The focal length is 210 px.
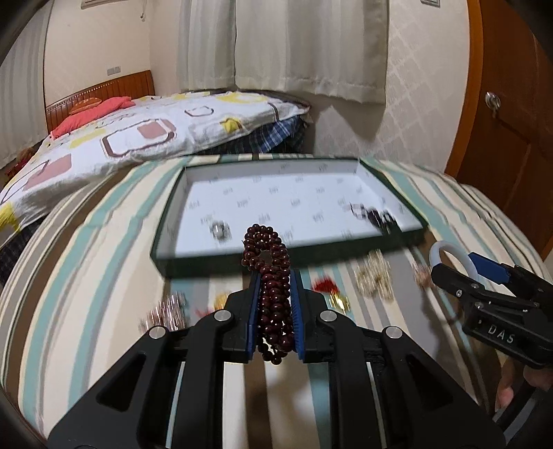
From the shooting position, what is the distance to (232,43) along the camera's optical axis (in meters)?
0.936

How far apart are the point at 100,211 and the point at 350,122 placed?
0.991 m

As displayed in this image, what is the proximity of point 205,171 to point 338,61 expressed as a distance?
77.3 cm

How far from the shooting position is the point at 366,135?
2.816 ft

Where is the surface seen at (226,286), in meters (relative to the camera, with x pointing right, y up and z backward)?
(-0.048, -0.062, -0.196)

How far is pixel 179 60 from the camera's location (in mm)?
1202

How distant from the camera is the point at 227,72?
3.481 ft

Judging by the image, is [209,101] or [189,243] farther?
[209,101]

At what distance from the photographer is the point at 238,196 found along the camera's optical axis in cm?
31.8

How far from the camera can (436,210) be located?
31.9 cm

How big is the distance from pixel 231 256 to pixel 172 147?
0.539 metres

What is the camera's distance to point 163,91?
1819mm

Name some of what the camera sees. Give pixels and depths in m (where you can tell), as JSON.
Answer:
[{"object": "shallow tray", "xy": [166, 214], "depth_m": 0.232}, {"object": "dark red bead bracelet", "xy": [270, 276]}, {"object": "bed", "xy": [155, 128], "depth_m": 0.594}]

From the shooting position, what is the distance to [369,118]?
2.631 feet

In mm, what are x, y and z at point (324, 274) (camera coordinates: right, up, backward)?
(49, -53, -213)

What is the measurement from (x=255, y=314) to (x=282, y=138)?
848 millimetres

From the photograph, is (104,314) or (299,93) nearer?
(104,314)

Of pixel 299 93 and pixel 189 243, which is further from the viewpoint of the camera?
pixel 299 93
